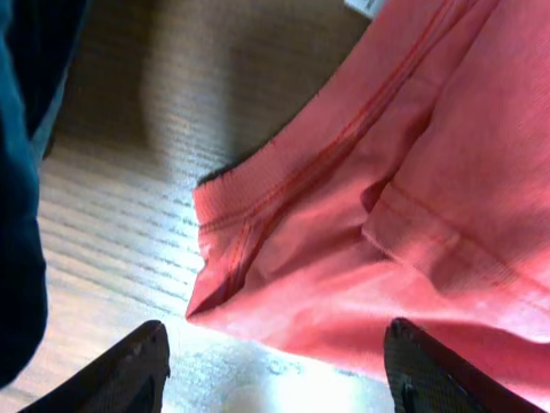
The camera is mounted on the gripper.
How much further away from here is the spot at [72, 221] than the spot at [402, 325]? [inches] No need to be exact. 2 in
Could you work out the distance between the spot at [72, 221] and the spot at [143, 230]? [inches] No need to be exact. 1 in
Which sits closer to the camera, the spot at [468, 181] or the spot at [143, 230], in this frame? the spot at [468, 181]
Give me the direct distance from the spot at [402, 325] to the spot at [150, 78]. [inches] No need to be exact. 4 in
Along the viewing direction, how far away is the spot at [265, 134]? [inches] No need to be exact. 5 in
Please report the distance between the lens and the spot at [468, 32]. [inches] No need to be exact. 4 in
The spot at [150, 78] is how far from the camera? [inches] No need to be exact. 5 in
